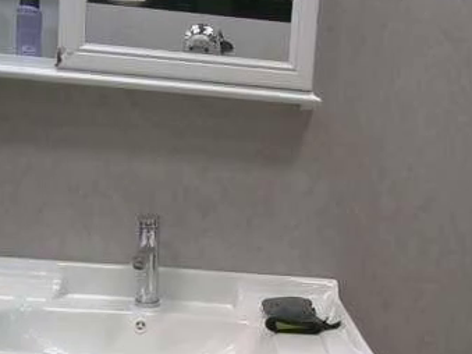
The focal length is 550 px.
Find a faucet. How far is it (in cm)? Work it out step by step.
Position in the image: (145, 261)
Edge pixels: (146, 215), (146, 307)
Span in the image = 307 − 215 = 92 px
Actual span ≈ 19.1 cm
Distance from the camera = focal length × actual span / span in the image = 550 × 19.1 / 92 = 114.2 cm
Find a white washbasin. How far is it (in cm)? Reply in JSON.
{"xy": [0, 317], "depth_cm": 102.0}
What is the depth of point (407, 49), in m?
1.149
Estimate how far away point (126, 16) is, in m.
1.020
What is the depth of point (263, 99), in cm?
103.9
